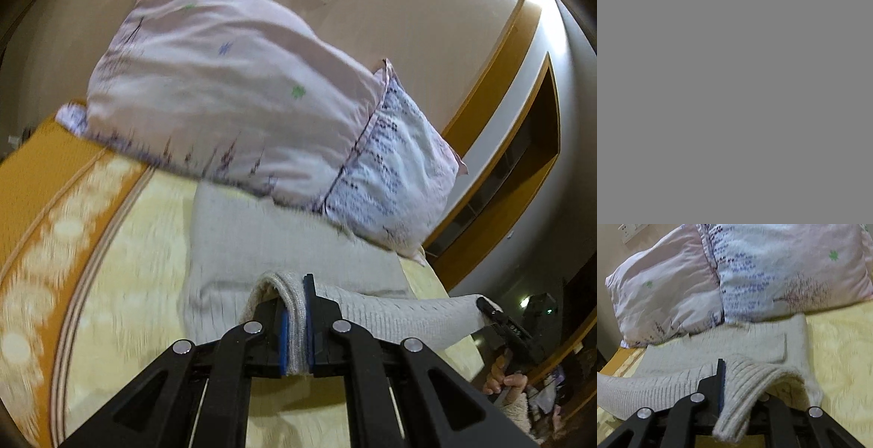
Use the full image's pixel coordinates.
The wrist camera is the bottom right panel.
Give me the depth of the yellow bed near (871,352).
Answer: approx. 22.2 cm
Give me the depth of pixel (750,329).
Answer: approx. 42.0 cm
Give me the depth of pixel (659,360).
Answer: approx. 46.5 cm
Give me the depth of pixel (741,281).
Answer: approx. 39.6 cm
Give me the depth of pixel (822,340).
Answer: approx. 30.1 cm
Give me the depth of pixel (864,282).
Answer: approx. 31.6 cm
